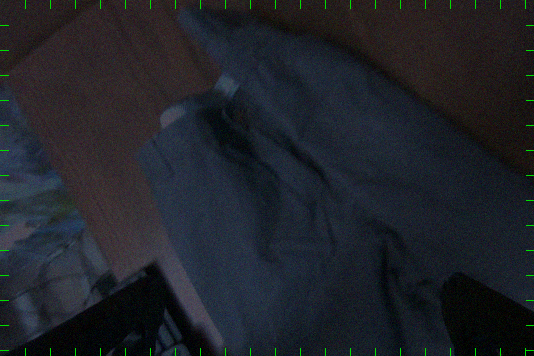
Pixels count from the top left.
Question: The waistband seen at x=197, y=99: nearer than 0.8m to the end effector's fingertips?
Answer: yes

